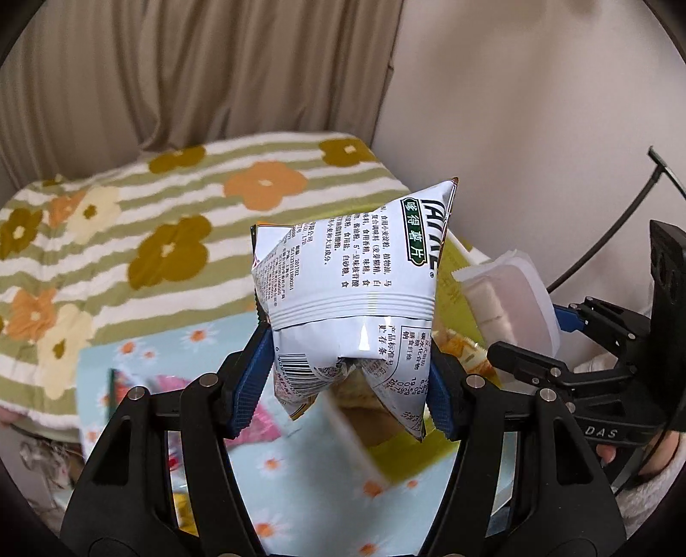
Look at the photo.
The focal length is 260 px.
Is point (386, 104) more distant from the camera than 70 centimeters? Yes.
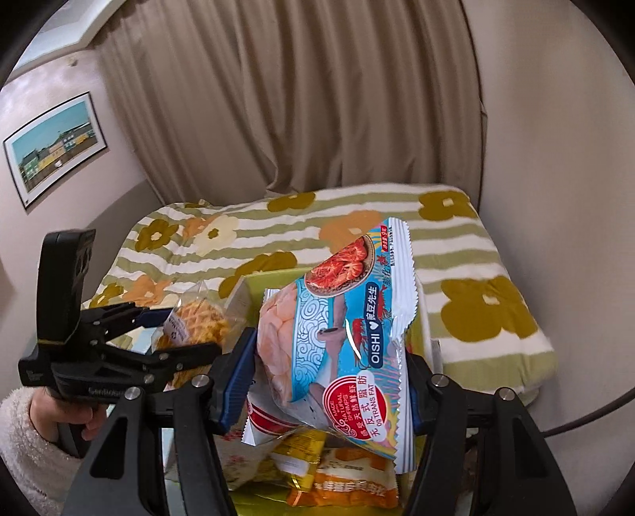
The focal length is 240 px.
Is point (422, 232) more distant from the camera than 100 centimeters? No.
